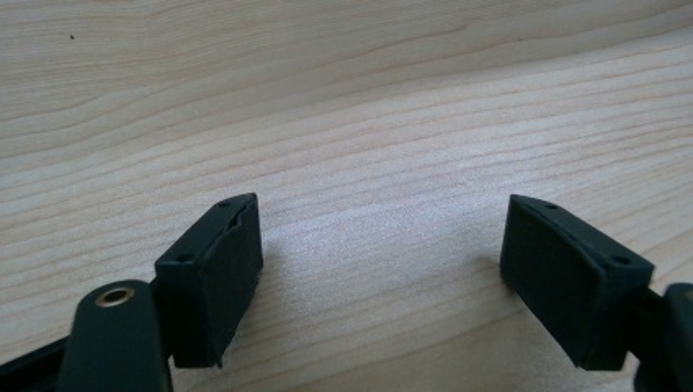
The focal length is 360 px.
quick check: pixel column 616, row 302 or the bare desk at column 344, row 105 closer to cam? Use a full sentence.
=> Measured from the camera, the closer of pixel column 616, row 302 and the bare desk at column 344, row 105 is pixel column 616, row 302.
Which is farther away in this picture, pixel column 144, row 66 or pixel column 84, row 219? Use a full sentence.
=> From the camera's viewpoint, the farther of pixel column 144, row 66 and pixel column 84, row 219 is pixel column 144, row 66.
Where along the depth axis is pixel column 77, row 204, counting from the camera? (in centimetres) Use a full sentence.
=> In this image, the depth of pixel column 77, row 204 is roughly 11.6 centimeters.
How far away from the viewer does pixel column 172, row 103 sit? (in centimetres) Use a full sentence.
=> The depth of pixel column 172, row 103 is 13.8 centimeters.
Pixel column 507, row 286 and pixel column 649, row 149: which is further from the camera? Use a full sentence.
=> Between pixel column 649, row 149 and pixel column 507, row 286, the one that lies farther from the camera is pixel column 649, row 149.
